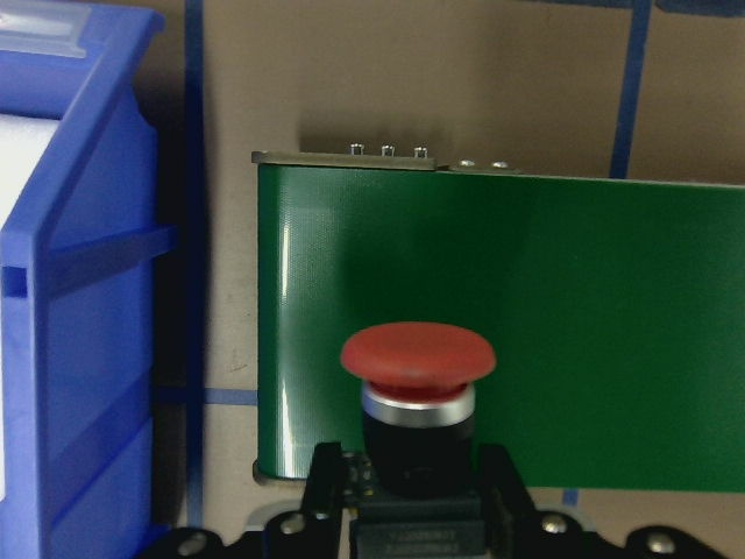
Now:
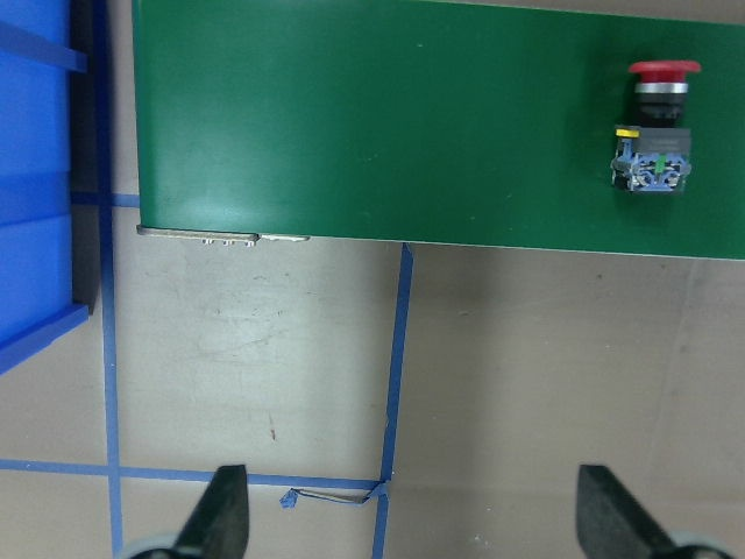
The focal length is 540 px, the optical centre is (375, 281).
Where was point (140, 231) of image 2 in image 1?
[257, 476]
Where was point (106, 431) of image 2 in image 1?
out of view
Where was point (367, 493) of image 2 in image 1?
out of view
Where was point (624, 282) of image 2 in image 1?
out of view
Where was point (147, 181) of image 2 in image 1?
[269, 419]
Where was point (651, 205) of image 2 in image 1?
out of view
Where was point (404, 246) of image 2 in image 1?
hidden
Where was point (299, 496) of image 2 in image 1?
out of view
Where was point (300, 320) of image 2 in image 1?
hidden
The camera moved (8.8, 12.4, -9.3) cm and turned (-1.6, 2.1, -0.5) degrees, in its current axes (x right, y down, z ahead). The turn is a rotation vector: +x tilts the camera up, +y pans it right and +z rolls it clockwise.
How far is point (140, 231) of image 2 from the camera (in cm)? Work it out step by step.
Match in image 1: (257, 476)
Lens distortion: small
With the camera's turn undone = (257, 476) rotated by (1.6, -2.1, 0.5) degrees = (236, 460)
Disparity in y = 460 − 231 = 229 px
Pixels from centre = 460 − 281 = 179 px
Depth = (focal length × move down − pixels from centre × move ahead) ÷ disparity = (540 × 12.4 − 179 × (-9.3)) ÷ 229 = (6696 − (-1664.7)) ÷ 229 = 8360.7 ÷ 229 = 36.5 cm
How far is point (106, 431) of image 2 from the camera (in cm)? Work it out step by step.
Match in image 1: out of view, so can't triangulate
Depth by eye ≈ 46.6 cm
